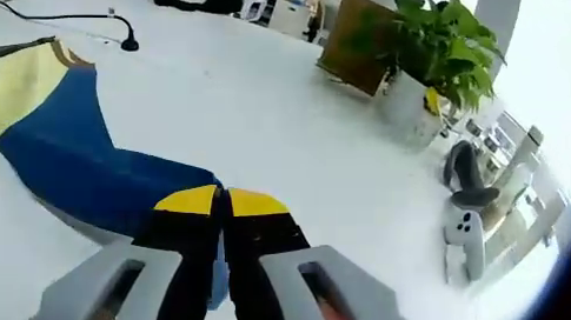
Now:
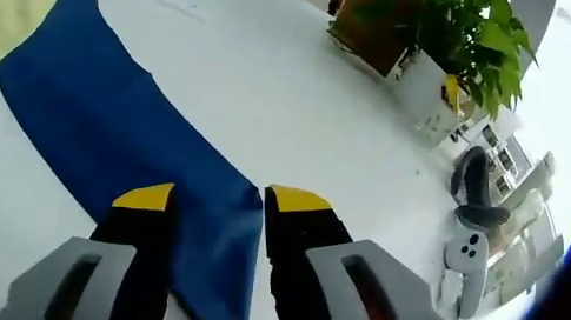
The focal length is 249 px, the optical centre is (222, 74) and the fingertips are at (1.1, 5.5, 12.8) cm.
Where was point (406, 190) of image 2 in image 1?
[401, 191]
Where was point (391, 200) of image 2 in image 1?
[390, 202]
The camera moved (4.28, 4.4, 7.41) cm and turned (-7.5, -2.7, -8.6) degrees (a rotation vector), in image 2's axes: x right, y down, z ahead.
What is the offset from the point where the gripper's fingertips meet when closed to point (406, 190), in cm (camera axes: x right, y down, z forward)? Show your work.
Same point in image 1: (401, 191)
Lens distortion: too large to triangulate
Estimated depth ≈ 23.0 cm
Right of the camera ≈ 23.9 cm
Down from the camera ≈ 15.1 cm
From the fingertips = (right, down, depth) - fingertips = (23.9, 15.1, 23.0) - (1.1, 5.5, 12.8) = (22.8, 9.6, 10.2) cm
Between the fingers? no
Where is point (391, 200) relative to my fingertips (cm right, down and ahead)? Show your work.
Same point in image 1: (390, 202)
Lens distortion: too large to triangulate
Estimated depth ≈ 20.8 cm
Right of the camera ≈ 19.3 cm
Down from the camera ≈ 14.5 cm
From the fingertips = (right, down, depth) - fingertips = (19.3, 14.5, 20.8) - (1.1, 5.5, 12.8) = (18.2, 9.0, 8.0) cm
Between the fingers? no
